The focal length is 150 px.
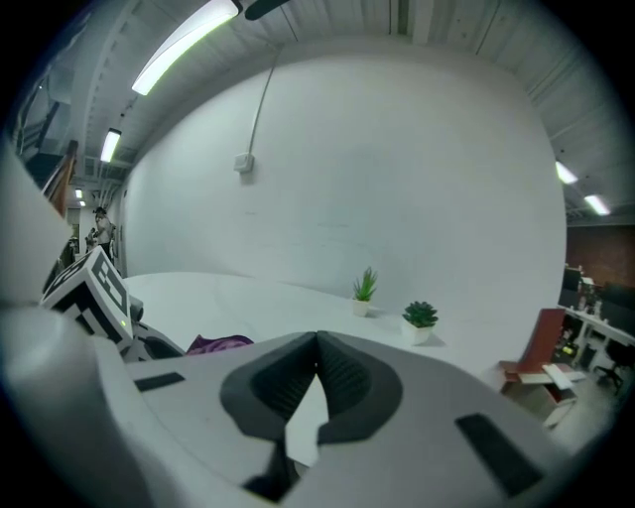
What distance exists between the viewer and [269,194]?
0.644m

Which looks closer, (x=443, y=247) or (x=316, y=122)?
(x=443, y=247)

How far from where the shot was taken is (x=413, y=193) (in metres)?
0.490

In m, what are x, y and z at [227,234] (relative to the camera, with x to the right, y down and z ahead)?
(-0.492, -0.124, 0.726)

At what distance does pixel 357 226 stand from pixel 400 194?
0.208 metres

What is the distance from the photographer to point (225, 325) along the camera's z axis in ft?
0.971

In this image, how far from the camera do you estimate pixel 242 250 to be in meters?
0.705

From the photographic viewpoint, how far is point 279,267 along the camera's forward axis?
0.658 meters

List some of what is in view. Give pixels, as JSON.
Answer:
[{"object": "cloth", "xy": [218, 343]}]

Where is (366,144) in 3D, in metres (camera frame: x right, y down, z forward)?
(0.195, -0.468, 0.515)

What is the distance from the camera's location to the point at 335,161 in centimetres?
55.5

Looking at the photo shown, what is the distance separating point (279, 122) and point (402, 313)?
1.065 m

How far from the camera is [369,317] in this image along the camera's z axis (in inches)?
15.23

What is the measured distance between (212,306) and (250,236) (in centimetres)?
39.7

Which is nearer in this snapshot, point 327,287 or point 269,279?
point 327,287

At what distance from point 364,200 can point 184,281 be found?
2.787 ft

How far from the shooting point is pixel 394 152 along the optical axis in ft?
1.609

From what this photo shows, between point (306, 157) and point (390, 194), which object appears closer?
point (390, 194)
